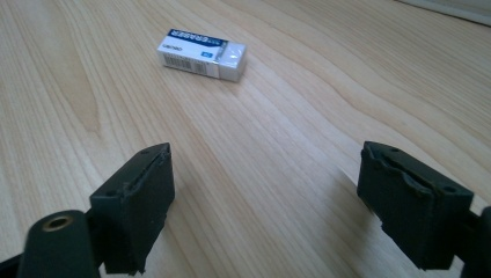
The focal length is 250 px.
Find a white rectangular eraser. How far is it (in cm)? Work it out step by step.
Pixel: (209, 56)
Edge pixels: (197, 73), (205, 36)
Size in pixels = √((205 - 197)² + (73 - 36)²) = 38 px
True size ≈ 1.9 cm
Distance from the camera = focal length · true size / size in pixels = 250 · 1.9 / 38 = 12.5 cm
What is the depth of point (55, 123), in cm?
11.9
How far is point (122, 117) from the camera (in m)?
0.12
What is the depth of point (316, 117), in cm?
12.0
